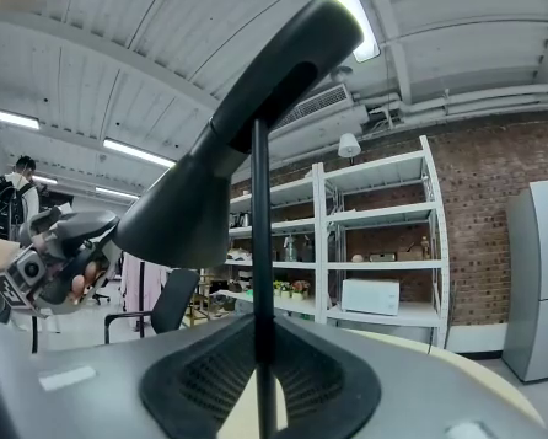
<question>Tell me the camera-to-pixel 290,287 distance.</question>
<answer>2.06 m</answer>
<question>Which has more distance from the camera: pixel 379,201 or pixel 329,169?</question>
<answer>Pixel 329,169</answer>
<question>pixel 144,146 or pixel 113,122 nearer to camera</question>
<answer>Pixel 113,122</answer>
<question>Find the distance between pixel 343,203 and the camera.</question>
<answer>2.17 m</answer>
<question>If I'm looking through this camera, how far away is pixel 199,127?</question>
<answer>2.42 m</answer>
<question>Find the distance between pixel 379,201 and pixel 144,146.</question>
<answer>3.67 m</answer>
